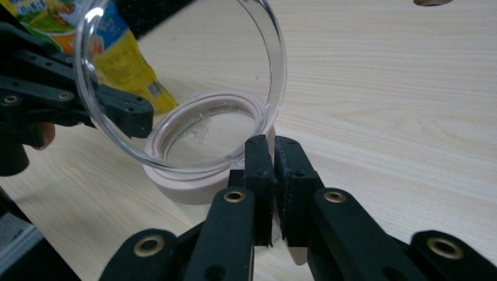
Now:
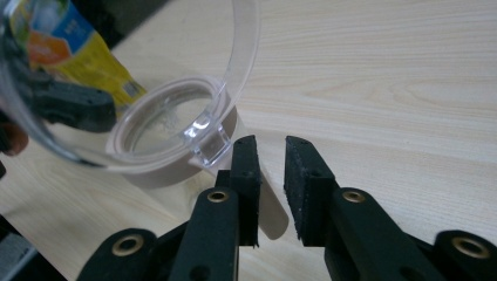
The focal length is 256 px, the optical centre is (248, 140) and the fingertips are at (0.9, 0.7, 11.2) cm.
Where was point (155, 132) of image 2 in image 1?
[186, 141]
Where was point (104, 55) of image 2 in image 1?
[134, 54]
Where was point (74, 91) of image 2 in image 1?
[115, 96]
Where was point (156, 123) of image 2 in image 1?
[187, 132]
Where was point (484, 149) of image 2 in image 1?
out of view
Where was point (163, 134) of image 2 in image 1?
[193, 143]
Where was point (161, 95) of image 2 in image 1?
[198, 107]
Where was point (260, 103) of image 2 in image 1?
[285, 119]
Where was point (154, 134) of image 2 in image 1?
[185, 142]
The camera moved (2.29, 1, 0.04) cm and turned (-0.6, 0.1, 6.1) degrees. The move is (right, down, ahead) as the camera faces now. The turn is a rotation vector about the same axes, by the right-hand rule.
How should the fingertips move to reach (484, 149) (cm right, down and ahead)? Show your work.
In image 1: out of view, so can't triangulate
Estimated depth: about 16.8 cm
Right of the camera: about 15.7 cm
Down from the camera: about 0.6 cm
From the fingertips = (right, down, depth) - fingertips = (15.7, 0.6, 16.8) - (0.9, 0.7, 11.2) = (14.8, -0.1, 5.6) cm
Between the fingers? no
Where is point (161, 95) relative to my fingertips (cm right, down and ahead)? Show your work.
In image 1: (198, 107)
Lens distortion: small
Without the rotation = (198, 107) rotated by (0.6, -0.1, -6.1) degrees = (194, 110)
Shift in x = 194 - 161 = 33 px
Pixels from centre = 194 - 248 = -54 px
Depth = (focal length * move right - pixels from centre * move ahead) / shift = (256 * 2.29 - (-54) * 0.04) / 33 = (586.24 - (-2.16)) / 33 = 588.4 / 33 = 17.8 cm
Right of the camera = (x - centre x) * depth / focal length = (161 - 248) * 17.8 / 256 = -6.0 cm
Down from the camera = (y - centre y) * depth / focal length = (95 - 140) * 17.8 / 256 = -3.1 cm
From the fingertips = (right, down, depth) - fingertips = (-6.0, -3.1, 17.8) - (0.9, 0.7, 11.2) = (-6.9, -3.8, 6.6) cm
Between the fingers? no
